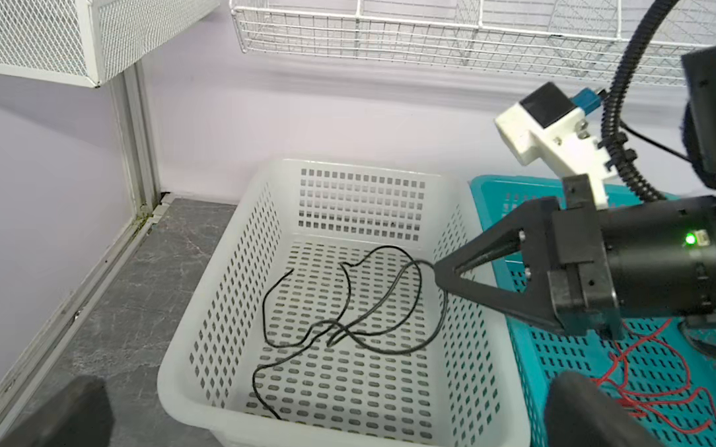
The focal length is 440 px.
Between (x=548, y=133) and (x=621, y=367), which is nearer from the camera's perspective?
(x=548, y=133)

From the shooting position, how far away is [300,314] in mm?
516

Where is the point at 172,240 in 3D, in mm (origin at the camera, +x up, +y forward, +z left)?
(-20, 597, 254)

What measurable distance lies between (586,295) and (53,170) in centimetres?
53.3

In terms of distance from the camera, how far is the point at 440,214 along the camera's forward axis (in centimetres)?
58.1

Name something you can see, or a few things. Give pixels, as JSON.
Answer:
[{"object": "thin black cable", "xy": [391, 352]}]

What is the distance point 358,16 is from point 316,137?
0.273 meters

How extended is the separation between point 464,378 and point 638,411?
0.181 m

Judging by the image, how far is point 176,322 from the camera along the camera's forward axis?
0.498 m

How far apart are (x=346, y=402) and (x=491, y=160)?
369 millimetres

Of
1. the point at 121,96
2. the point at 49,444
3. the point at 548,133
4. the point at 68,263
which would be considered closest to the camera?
the point at 49,444

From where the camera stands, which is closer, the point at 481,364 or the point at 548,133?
the point at 548,133

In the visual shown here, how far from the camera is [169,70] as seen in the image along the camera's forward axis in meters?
0.591

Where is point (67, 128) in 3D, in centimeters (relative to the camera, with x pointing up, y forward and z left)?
(10.5, 49.4, 34.8)

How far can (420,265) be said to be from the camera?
0.595 m

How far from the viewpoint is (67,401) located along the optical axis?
0.084 metres

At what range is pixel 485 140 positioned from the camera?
0.628 meters

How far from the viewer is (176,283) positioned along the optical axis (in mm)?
539
